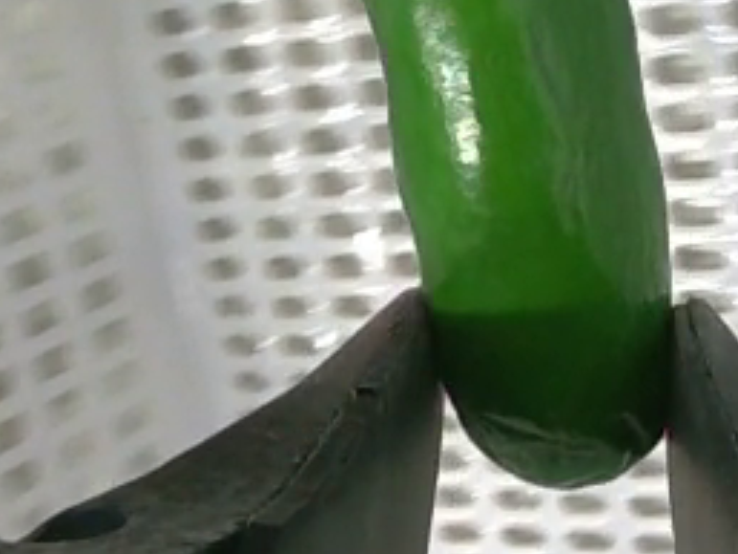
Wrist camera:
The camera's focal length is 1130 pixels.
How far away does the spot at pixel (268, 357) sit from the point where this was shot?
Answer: 27.6 cm from the camera.
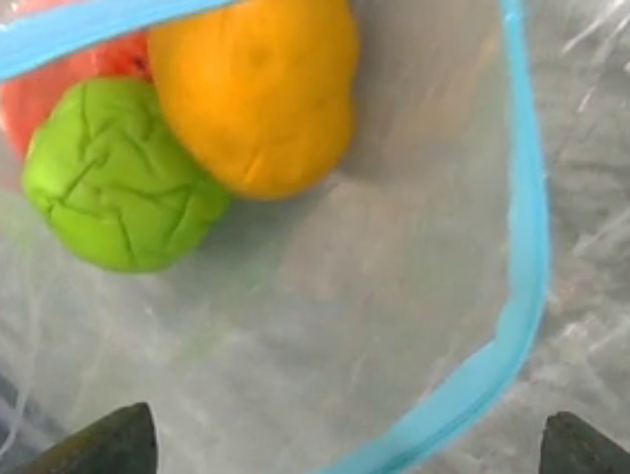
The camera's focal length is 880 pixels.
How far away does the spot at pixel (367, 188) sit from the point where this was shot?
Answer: 31.8 cm from the camera.
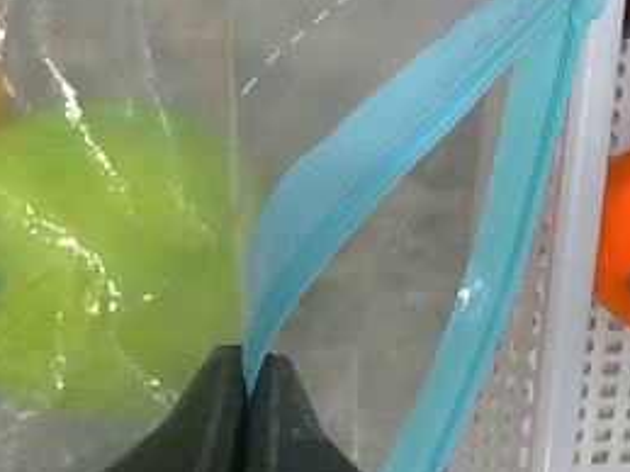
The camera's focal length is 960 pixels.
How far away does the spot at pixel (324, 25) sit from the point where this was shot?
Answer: 33.5 cm from the camera.
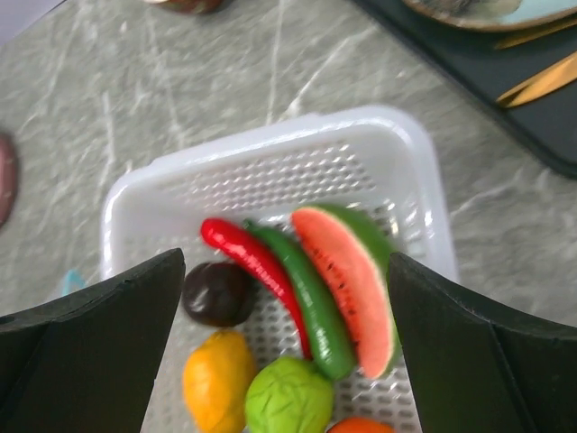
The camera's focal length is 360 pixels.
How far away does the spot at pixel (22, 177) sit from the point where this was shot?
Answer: 54.5 cm from the camera.
